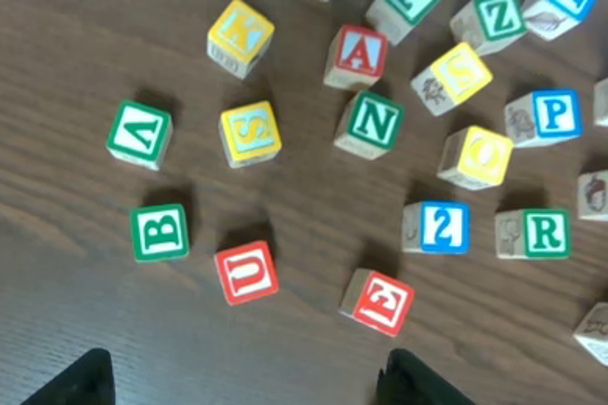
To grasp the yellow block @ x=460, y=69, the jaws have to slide right.
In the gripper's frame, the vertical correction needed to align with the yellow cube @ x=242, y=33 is 3 centimeters up.
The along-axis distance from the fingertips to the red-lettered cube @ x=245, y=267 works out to 17 centimeters.
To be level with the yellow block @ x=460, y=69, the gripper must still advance 24 centimeters.
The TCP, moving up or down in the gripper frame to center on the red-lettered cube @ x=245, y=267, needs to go 9 centimeters down.
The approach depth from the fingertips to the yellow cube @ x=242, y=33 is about 24 centimeters.
